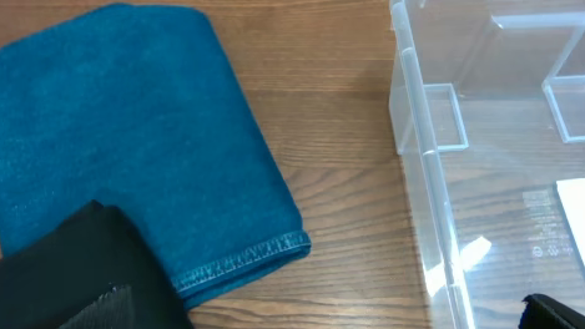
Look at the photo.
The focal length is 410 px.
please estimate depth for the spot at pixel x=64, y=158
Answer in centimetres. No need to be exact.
It's 36 centimetres away.
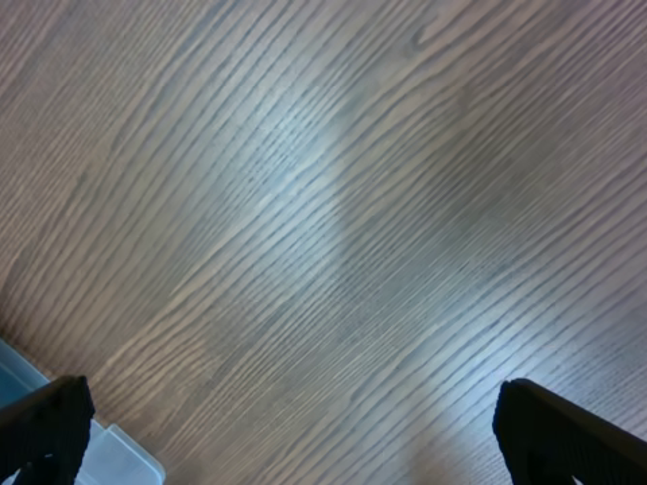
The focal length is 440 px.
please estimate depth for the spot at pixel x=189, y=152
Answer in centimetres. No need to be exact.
It's 33 centimetres away.
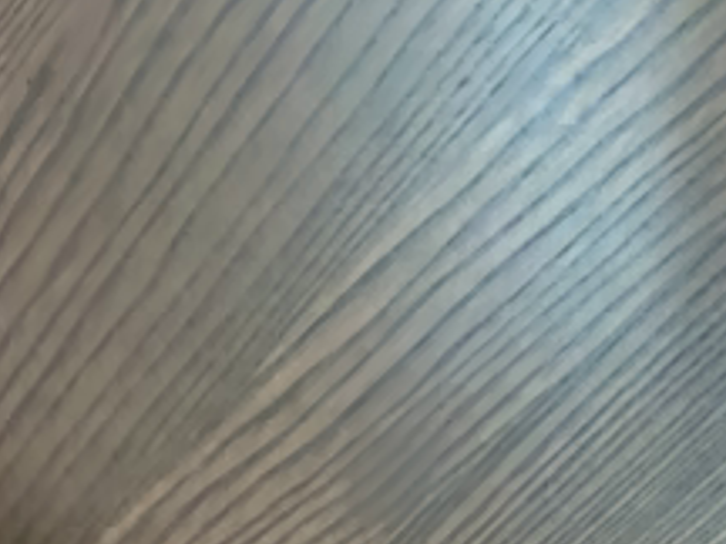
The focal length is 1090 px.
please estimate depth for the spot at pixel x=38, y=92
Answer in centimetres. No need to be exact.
It's 38 centimetres away.
